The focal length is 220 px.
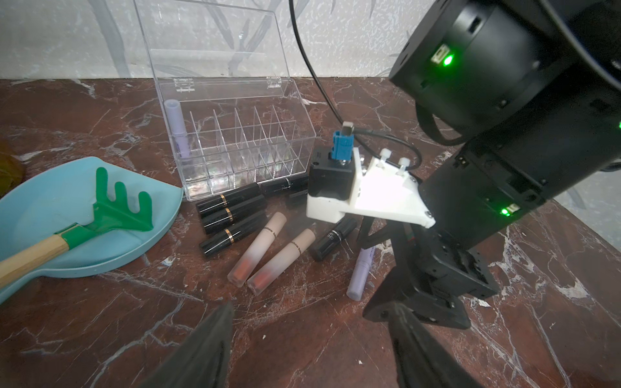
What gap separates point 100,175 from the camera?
0.234m

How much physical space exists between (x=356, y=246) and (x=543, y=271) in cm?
31.9

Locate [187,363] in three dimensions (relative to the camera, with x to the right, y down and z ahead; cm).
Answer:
(-3.6, 4.7, 6.4)

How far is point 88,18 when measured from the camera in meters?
0.354

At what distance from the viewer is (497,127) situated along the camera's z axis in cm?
12.9

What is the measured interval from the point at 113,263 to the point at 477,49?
0.998 feet

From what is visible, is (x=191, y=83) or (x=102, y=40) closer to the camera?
(x=191, y=83)

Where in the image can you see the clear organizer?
(242,147)

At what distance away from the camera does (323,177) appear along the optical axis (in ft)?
0.485

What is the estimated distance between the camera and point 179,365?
0.206 feet

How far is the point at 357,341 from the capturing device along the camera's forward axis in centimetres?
22.6

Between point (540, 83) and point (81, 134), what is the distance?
468 mm

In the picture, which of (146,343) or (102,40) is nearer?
(146,343)

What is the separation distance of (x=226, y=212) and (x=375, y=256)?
0.200 m

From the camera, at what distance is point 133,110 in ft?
1.151

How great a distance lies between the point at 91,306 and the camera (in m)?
0.194

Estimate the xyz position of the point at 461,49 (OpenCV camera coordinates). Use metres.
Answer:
(0.070, -0.062, 0.100)

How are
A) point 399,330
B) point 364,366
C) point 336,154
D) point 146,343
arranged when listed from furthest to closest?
1. point 364,366
2. point 146,343
3. point 336,154
4. point 399,330
